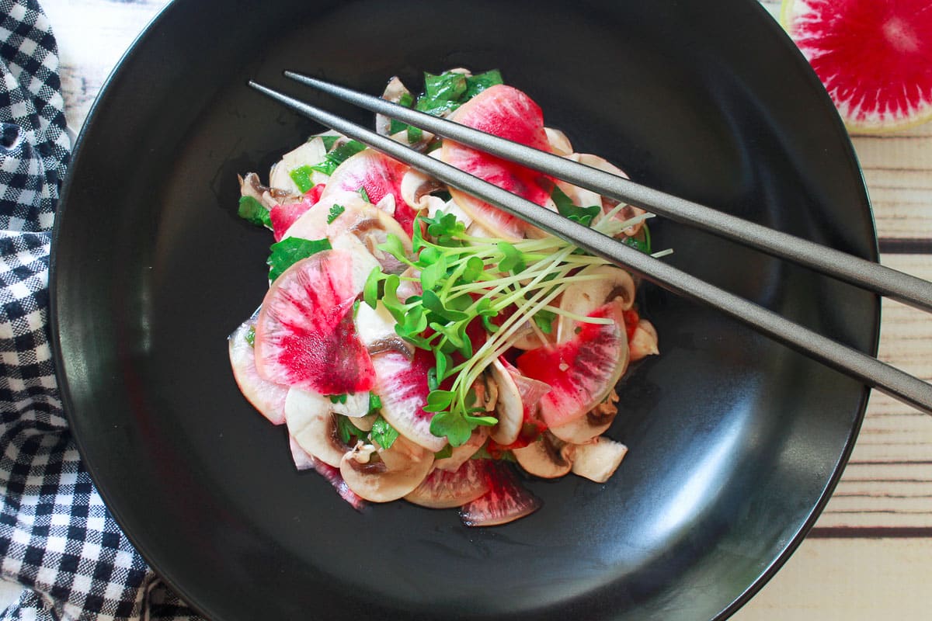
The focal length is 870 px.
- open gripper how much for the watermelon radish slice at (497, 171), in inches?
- 1.3 inches.
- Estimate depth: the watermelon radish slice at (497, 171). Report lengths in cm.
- 26.2 centimeters.
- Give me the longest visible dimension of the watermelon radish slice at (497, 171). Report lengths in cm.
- 4.7 centimeters.
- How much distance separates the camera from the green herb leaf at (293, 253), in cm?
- 26.4 centimeters.
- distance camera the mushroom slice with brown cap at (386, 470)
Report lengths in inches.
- 10.3 inches.
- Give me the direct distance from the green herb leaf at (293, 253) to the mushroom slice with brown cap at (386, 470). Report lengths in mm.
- 71 millimeters.
